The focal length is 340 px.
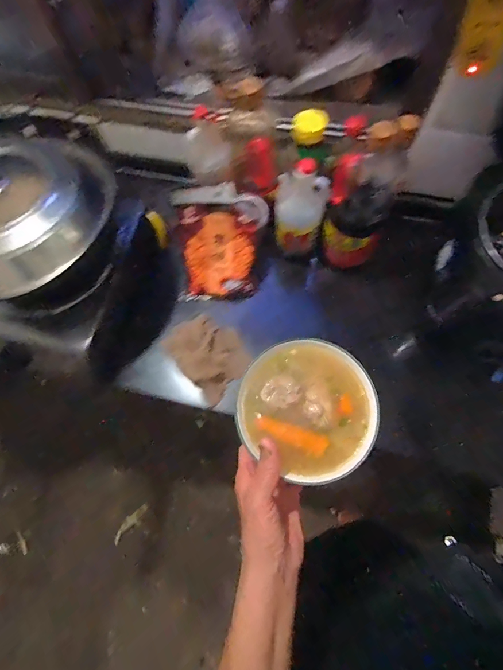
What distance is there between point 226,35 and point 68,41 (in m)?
0.342

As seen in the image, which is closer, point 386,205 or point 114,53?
point 386,205

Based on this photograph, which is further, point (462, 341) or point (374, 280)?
point (374, 280)

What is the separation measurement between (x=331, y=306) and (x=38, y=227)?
580 mm

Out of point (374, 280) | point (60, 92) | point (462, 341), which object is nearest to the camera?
point (462, 341)

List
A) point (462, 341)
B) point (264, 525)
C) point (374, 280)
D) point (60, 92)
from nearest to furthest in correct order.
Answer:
point (264, 525)
point (462, 341)
point (374, 280)
point (60, 92)

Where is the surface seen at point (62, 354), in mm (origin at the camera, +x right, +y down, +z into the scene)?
(-342, 35, 622)

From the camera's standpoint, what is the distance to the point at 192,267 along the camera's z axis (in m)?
0.678

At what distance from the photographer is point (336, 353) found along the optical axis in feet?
1.192

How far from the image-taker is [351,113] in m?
0.735

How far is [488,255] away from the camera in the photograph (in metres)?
0.540

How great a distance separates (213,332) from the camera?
67.0 centimetres

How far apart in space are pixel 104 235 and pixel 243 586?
0.599 m

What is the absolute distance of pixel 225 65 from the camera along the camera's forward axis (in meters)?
0.774

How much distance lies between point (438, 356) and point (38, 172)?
77.0cm

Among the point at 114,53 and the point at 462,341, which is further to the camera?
the point at 114,53

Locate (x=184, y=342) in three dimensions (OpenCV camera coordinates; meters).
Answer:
(-0.126, 0.013, 0.641)

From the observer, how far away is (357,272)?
71.6 cm

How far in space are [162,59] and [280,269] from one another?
0.559 metres

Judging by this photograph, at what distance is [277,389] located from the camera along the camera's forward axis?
367 mm

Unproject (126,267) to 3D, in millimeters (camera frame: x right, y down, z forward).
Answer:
(-247, -133, 680)

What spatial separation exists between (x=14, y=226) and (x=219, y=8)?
645 mm

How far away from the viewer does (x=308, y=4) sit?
686mm
